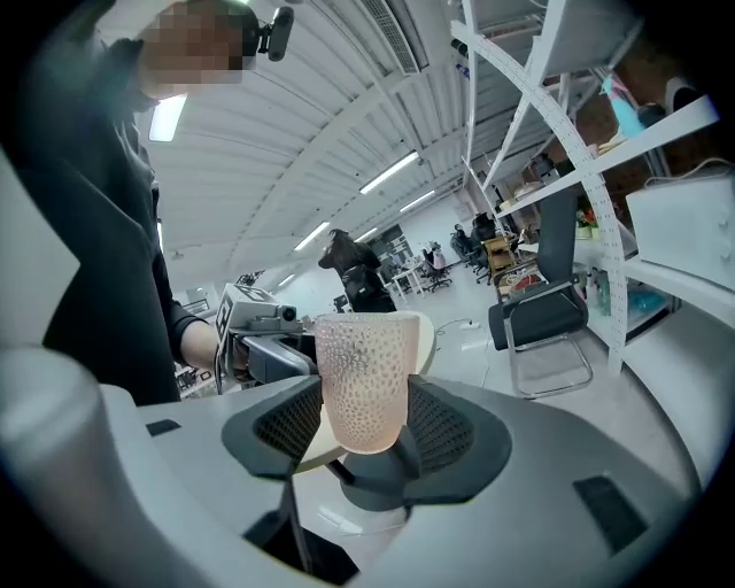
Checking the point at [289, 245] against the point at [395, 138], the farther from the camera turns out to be the point at [289, 245].
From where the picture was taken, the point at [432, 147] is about 9.8 ft away.
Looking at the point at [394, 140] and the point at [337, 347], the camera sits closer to the point at [337, 347].
